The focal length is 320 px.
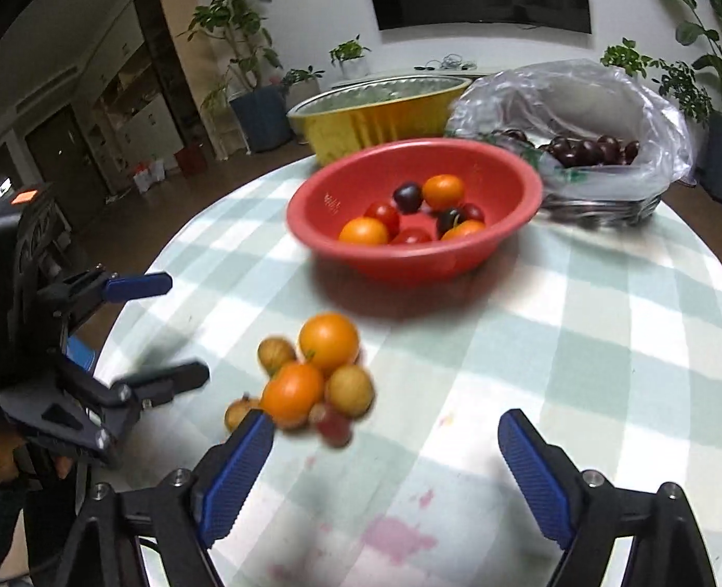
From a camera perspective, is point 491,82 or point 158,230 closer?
point 491,82

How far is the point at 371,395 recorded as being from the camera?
165 millimetres

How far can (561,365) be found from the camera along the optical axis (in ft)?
0.52

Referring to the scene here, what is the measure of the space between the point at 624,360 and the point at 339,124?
345 millimetres

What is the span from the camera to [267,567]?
11.4 cm

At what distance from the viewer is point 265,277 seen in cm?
28.4

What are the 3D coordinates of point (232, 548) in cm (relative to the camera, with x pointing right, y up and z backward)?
(-7.5, -13.7, -12.3)

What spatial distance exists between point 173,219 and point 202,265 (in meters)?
2.09

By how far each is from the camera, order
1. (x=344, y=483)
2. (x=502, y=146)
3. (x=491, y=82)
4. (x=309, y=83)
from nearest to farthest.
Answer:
(x=344, y=483)
(x=502, y=146)
(x=491, y=82)
(x=309, y=83)

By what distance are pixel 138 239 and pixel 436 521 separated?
2.60 metres

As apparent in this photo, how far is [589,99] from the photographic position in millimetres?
238

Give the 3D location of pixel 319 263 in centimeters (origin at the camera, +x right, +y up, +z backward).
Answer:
(-3.6, 2.6, -27.8)

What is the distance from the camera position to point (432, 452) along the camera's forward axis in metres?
0.14

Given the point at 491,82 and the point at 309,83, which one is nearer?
the point at 491,82

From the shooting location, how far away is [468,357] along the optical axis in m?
0.18

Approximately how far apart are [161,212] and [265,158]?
977 mm

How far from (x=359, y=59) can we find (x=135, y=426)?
225.8cm

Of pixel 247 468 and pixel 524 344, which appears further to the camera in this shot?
pixel 524 344

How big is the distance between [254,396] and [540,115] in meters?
0.42

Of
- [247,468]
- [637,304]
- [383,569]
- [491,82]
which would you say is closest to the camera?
[247,468]

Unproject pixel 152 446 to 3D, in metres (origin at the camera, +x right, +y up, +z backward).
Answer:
(-0.160, -0.108, -0.181)

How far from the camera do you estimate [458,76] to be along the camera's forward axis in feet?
4.85

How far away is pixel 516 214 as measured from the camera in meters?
0.17
